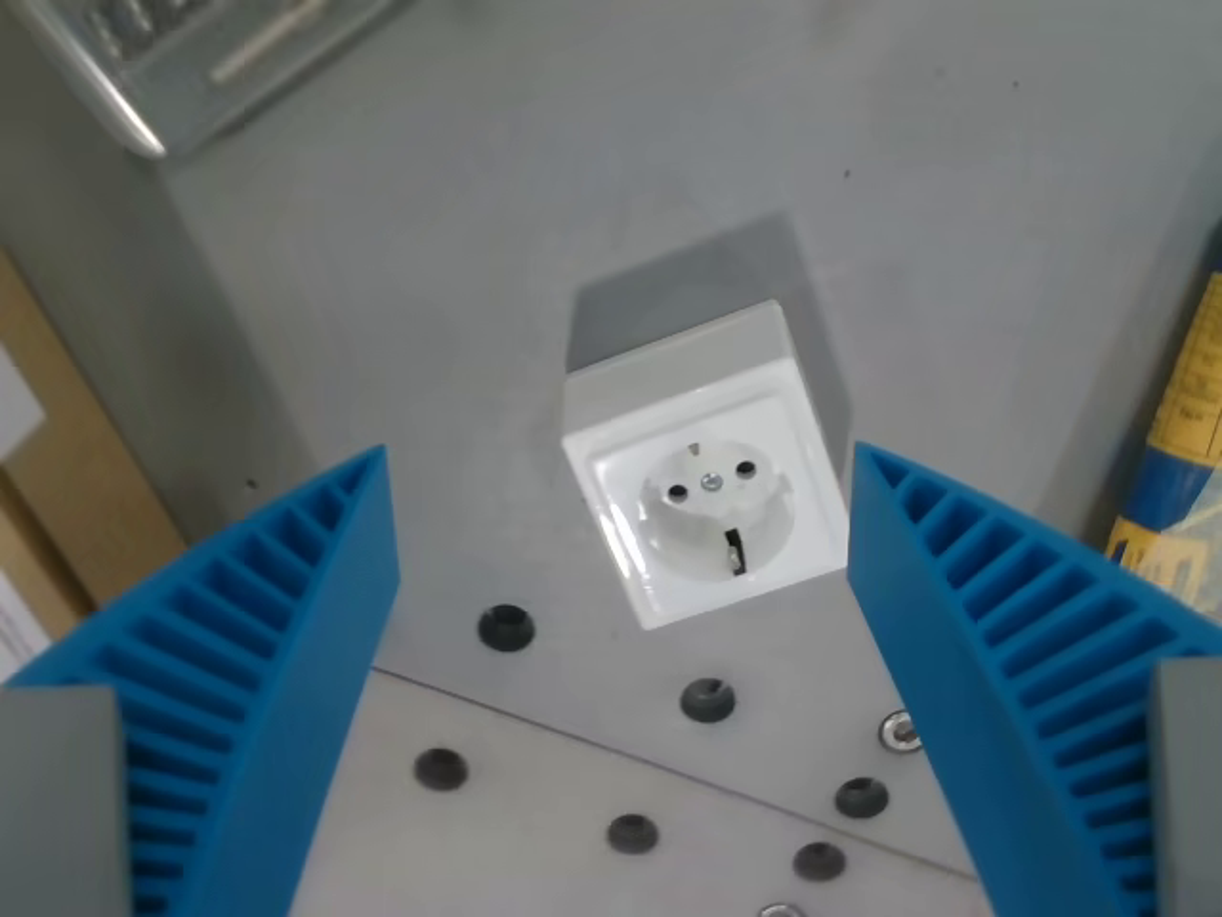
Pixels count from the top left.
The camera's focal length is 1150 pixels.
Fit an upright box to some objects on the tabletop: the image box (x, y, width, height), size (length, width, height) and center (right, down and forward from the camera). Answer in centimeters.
1. white power socket: [563, 302, 285, 327], [6.3, 6.1, 5.0], [2.6, 0.0, 31.3] cm

